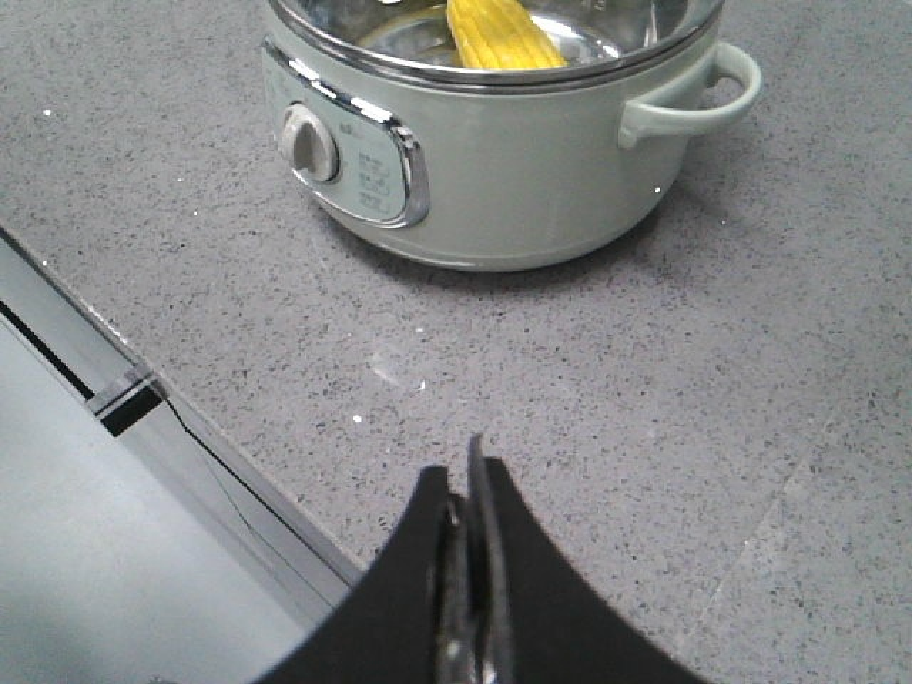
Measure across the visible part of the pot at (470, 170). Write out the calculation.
True size ≈ 20.3 cm
Edges: (275, 135), (697, 135)
Size in pixels = 697 - 275 = 422 px
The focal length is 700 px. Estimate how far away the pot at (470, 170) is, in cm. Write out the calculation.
Distance = focal length × true size / size in pixels = 700 × 20.3 / 422 = 33.7 cm
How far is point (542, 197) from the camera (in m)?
0.342
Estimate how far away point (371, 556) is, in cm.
31.4
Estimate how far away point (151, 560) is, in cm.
107.4
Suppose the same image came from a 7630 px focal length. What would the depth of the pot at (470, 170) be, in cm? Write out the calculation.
Distance = focal length × true size / size in pixels = 7630 × 20.3 / 422 = 367.0 cm
